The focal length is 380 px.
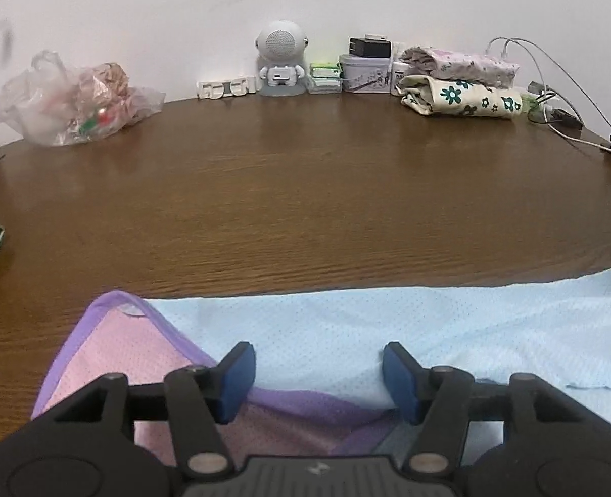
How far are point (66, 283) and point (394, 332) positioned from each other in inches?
8.36

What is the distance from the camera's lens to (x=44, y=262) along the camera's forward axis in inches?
9.43

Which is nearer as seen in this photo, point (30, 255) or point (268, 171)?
point (30, 255)

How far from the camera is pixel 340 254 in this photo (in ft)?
0.78

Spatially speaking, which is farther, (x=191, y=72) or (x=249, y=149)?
(x=191, y=72)

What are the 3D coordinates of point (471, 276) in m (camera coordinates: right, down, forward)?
(0.103, 0.017, 0.217)

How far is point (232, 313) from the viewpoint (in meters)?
0.19

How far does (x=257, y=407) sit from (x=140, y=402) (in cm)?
6.9

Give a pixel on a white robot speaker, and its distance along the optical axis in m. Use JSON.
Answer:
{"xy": [282, 57], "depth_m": 0.573}

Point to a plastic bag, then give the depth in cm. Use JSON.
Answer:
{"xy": [78, 100], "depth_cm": 44.4}

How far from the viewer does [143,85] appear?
0.60 m

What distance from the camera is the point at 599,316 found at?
16.5 centimetres

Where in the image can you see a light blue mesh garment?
[371, 329]

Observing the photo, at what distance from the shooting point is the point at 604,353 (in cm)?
14.9

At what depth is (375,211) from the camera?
0.918 feet

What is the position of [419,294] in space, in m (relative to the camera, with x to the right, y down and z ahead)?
(0.062, 0.025, 0.199)

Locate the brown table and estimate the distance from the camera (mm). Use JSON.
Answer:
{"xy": [320, 201], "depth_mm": 293}

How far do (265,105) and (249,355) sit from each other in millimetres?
482

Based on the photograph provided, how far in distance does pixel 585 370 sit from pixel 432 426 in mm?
138

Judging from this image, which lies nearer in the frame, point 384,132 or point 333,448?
point 333,448

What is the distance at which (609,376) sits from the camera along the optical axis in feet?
0.46
